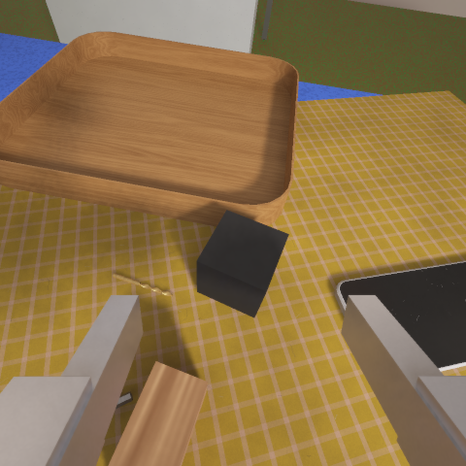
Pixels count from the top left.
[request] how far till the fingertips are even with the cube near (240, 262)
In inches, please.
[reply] 2.3 in.
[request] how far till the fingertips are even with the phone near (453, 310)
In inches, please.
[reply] 3.0 in.
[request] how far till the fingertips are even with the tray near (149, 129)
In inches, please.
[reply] 9.8 in.
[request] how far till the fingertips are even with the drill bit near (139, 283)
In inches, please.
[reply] 3.3 in.
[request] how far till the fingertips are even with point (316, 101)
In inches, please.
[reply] 13.1 in.
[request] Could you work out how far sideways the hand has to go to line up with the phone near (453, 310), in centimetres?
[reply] Right by 17.1 cm.
